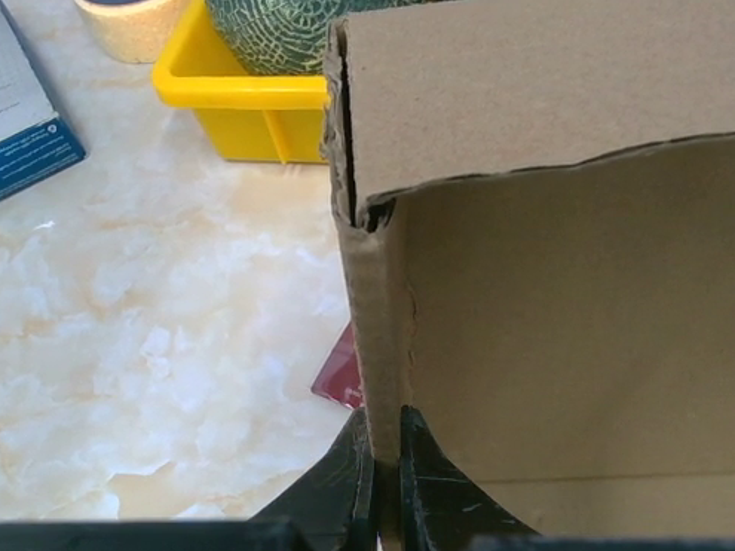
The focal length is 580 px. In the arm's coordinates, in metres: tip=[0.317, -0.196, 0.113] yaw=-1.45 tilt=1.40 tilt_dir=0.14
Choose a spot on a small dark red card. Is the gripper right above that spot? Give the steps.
Small dark red card: pixel (337, 383)
Spot straight below the gripper: (389, 423)
Offset right in the picture ≈ -0.032 m
Offset up in the picture ≈ 0.060 m
Picture right, in the arm's axes = (cos(yaw), sin(yaw)) = (cos(-1.45), sin(-1.45)) = (0.121, -0.993)
Picture up, in the arm's axes = (-sin(yaw), cos(yaw)) = (0.993, 0.121)
Move = offset right × picture right + offset up × picture up = -0.032 × (0.121, -0.993) + 0.060 × (0.993, 0.121) = (0.056, 0.039) m
Goal = tip + move = (0.317, -0.196) + (0.056, 0.039) = (0.373, -0.157) m
Length of the move = √(0.056² + 0.039²) = 0.068 m
Lined up (within 0.02 m)? 0.068 ≥ 0.02, so no
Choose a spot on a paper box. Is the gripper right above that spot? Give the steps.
Paper box: pixel (594, 187)
Spot straight below the gripper: (389, 423)
Offset right in the picture ≈ 0.056 m
Offset up in the picture ≈ 0.053 m
Picture right, in the arm's axes = (cos(yaw), sin(yaw)) = (cos(-1.45), sin(-1.45)) = (0.121, -0.993)
Picture up, in the arm's axes = (-sin(yaw), cos(yaw)) = (0.993, 0.121)
Move = offset right × picture right + offset up × picture up = 0.056 × (0.121, -0.993) + 0.053 × (0.993, 0.121) = (0.059, -0.049) m
Goal = tip + move = (0.317, -0.196) + (0.059, -0.049) = (0.376, -0.245) m
Length of the move = √(0.059² + (-0.049)²) = 0.077 m
Lined up (within 0.02 m)? 0.077 ≥ 0.02, so no
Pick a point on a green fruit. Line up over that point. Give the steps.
Green fruit: pixel (275, 28)
Spot straight below the gripper: (389, 423)
Offset right in the picture ≈ -0.058 m
Offset up in the picture ≈ 0.217 m
Picture right, in the arm's axes = (cos(yaw), sin(yaw)) = (cos(-1.45), sin(-1.45)) = (0.121, -0.993)
Picture up, in the arm's axes = (-sin(yaw), cos(yaw)) = (0.993, 0.121)
Move = offset right × picture right + offset up × picture up = -0.058 × (0.121, -0.993) + 0.217 × (0.993, 0.121) = (0.208, 0.084) m
Goal = tip + move = (0.317, -0.196) + (0.208, 0.084) = (0.525, -0.112) m
Length of the move = √(0.208² + 0.084²) = 0.224 m
Lined up before the move (within 0.02 m)? 0.224 ≥ 0.02, so no
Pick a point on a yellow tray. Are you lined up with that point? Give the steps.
Yellow tray: pixel (254, 118)
Spot straight below the gripper: (389, 423)
Offset right in the picture ≈ -0.077 m
Offset up in the picture ≈ 0.198 m
Picture right, in the arm's axes = (cos(yaw), sin(yaw)) = (cos(-1.45), sin(-1.45)) = (0.121, -0.993)
Picture up, in the arm's axes = (-sin(yaw), cos(yaw)) = (0.993, 0.121)
Move = offset right × picture right + offset up × picture up = -0.077 × (0.121, -0.993) + 0.198 × (0.993, 0.121) = (0.187, 0.100) m
Goal = tip + move = (0.317, -0.196) + (0.187, 0.100) = (0.504, -0.096) m
Length of the move = √(0.187² + 0.100²) = 0.212 m
Lined up (within 0.02 m)? 0.212 ≥ 0.02, so no
